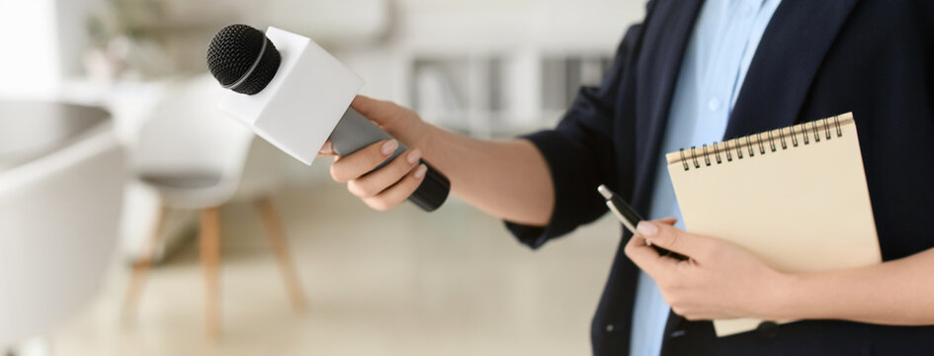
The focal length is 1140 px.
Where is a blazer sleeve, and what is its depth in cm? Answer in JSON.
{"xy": [581, 153], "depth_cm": 124.7}
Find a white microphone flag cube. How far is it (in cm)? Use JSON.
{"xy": [297, 97], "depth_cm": 84.2}
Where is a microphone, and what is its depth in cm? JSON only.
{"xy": [300, 98], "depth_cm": 84.4}
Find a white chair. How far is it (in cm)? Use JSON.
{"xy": [203, 182], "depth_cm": 295.6}
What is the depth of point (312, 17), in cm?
440.7
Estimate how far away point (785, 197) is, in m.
0.94
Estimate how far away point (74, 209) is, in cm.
174.5
